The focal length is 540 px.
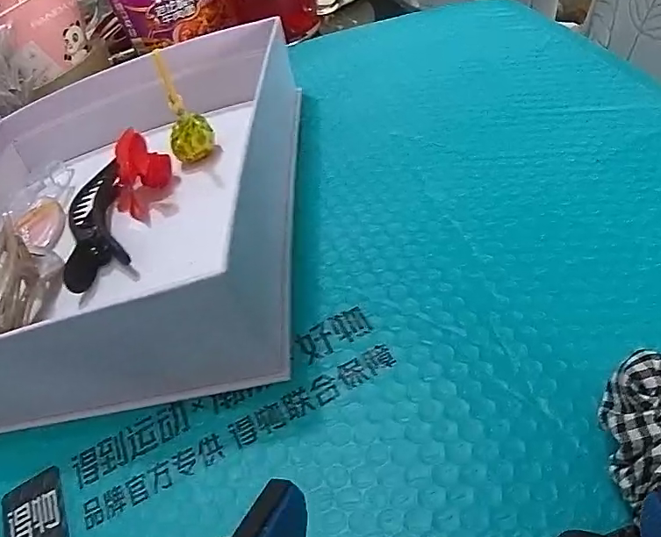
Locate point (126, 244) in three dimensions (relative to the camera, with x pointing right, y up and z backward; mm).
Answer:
(-111, 15, -277)

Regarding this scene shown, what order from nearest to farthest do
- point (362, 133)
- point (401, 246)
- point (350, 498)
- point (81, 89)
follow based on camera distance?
point (350, 498), point (401, 246), point (362, 133), point (81, 89)

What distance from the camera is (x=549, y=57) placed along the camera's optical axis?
0.312 meters

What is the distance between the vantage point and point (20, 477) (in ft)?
0.651

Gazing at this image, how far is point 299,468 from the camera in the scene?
172 millimetres

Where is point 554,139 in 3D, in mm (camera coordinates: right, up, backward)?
(112, 70, -258)

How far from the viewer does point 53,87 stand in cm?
43.0

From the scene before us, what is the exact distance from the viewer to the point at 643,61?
0.384 metres

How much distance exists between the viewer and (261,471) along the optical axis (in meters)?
0.175

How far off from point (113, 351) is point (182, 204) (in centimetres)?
12.4

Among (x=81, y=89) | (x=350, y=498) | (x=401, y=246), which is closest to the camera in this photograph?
(x=350, y=498)

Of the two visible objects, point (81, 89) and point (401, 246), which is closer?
point (401, 246)

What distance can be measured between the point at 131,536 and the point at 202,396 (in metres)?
0.060

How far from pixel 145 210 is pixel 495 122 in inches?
7.80

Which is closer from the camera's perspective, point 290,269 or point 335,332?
point 335,332

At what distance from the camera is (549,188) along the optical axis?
0.235m

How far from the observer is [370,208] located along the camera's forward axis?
0.252 m

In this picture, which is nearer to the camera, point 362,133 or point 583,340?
point 583,340

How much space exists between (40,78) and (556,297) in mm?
464

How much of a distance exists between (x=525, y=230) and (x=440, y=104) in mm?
115

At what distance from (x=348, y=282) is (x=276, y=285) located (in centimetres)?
3.2

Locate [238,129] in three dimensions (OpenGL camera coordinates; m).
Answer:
(-0.060, 0.086, -0.327)

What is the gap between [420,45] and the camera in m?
0.354
